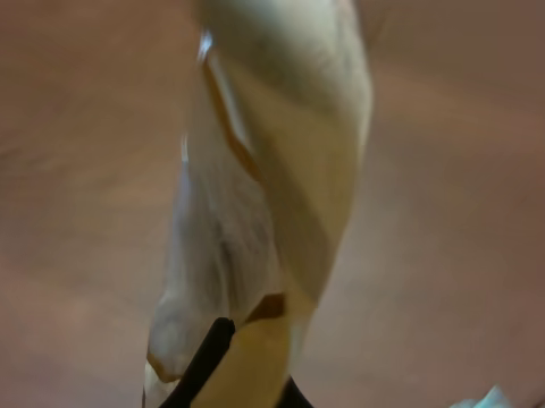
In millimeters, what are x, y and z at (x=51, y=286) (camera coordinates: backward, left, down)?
(-350, 221, 83)

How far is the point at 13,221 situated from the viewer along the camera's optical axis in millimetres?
361

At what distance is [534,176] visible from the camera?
17.02 inches

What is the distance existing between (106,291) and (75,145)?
16.4cm

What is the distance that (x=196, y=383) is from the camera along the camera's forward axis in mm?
60

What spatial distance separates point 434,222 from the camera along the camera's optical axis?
40.7cm

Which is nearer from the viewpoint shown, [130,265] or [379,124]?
[130,265]

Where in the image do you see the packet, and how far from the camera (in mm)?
[274,171], 391 mm

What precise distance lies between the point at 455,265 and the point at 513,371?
0.111 meters

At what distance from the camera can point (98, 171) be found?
1.257 feet

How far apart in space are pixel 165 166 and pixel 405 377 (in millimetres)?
324

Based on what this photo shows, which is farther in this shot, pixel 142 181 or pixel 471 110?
pixel 471 110

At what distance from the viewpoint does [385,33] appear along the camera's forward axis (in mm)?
456

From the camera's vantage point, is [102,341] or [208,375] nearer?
[208,375]

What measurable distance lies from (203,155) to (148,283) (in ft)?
0.476

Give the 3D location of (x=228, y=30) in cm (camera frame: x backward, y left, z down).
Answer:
(-42.7, 5.2, -20.5)

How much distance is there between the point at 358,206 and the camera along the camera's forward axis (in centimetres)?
40.3

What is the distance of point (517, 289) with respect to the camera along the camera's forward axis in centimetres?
39.9
